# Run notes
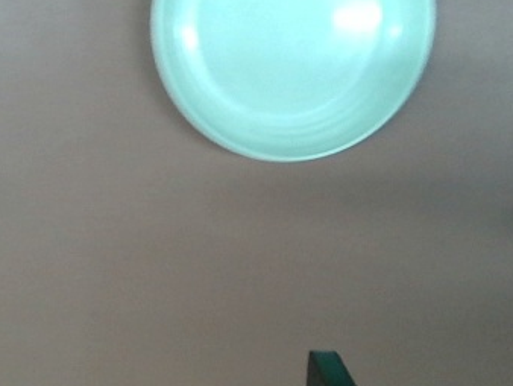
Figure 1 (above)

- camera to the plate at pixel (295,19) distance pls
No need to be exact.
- 0.44 meters.
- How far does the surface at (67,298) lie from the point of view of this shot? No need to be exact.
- 0.48 meters.
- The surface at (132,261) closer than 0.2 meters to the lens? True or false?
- False.
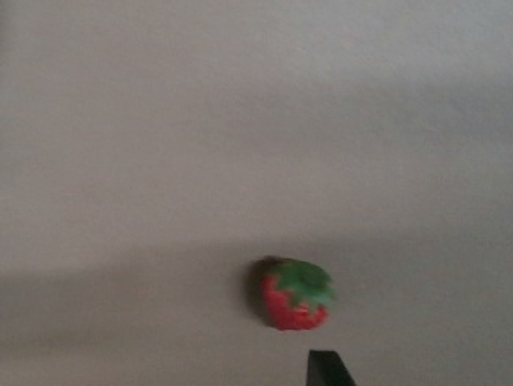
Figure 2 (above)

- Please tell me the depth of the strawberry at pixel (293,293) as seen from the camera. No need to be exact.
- 0.27 meters.
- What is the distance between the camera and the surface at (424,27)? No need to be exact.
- 0.28 meters.
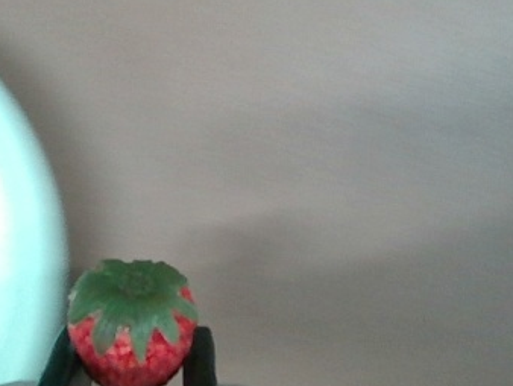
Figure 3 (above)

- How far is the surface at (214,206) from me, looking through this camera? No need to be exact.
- 0.22 meters.
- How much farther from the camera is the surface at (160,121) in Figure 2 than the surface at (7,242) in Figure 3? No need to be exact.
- 0.07 meters.
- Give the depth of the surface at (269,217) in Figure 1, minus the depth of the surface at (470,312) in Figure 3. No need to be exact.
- 0.25 meters.
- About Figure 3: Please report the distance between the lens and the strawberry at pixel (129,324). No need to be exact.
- 0.14 meters.
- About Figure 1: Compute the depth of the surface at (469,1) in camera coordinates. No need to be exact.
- 0.46 meters.
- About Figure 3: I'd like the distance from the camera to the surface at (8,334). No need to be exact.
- 0.19 meters.
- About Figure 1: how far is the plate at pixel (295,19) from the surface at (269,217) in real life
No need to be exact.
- 0.16 meters.
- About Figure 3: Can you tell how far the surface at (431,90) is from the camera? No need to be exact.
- 0.23 meters.
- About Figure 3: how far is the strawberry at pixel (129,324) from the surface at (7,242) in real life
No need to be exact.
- 0.08 meters.
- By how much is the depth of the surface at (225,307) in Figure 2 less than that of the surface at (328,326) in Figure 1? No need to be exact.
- 0.23 meters.
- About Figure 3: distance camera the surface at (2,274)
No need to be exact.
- 0.19 meters.
